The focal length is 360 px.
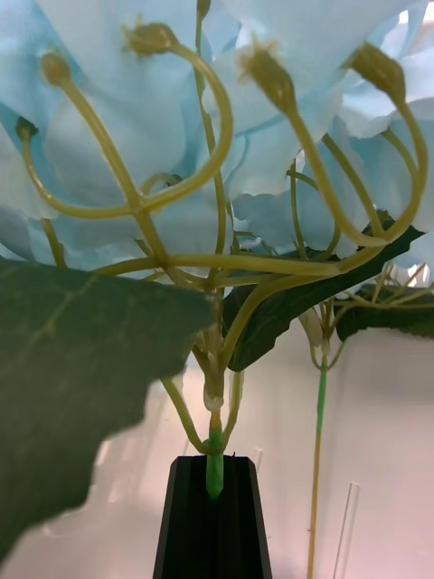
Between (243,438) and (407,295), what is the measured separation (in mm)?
145

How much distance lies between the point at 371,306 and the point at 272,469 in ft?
0.41

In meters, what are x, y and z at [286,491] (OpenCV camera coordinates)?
(0.045, 0.128, 0.223)

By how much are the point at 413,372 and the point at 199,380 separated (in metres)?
0.14

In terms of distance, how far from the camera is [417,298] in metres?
0.23

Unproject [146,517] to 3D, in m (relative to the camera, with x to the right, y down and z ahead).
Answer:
(-0.047, 0.156, 0.240)

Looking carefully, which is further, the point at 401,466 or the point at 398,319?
the point at 398,319

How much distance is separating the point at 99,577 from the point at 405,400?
0.732 ft

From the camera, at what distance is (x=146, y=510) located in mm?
242

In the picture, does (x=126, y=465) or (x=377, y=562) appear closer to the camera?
(x=377, y=562)

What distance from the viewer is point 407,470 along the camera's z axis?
20.7 cm

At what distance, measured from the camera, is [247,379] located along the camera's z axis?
0.828ft

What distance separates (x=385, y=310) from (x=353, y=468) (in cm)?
10.1

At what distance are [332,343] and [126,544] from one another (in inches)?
7.68

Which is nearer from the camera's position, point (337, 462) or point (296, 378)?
point (337, 462)

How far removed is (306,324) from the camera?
249 mm

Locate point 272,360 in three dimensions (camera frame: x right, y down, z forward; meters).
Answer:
(0.041, 0.050, 0.251)

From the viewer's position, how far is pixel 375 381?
227 millimetres

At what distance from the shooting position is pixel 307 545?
0.689ft

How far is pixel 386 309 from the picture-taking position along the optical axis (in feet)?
0.77

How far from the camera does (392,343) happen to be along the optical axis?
0.23 m
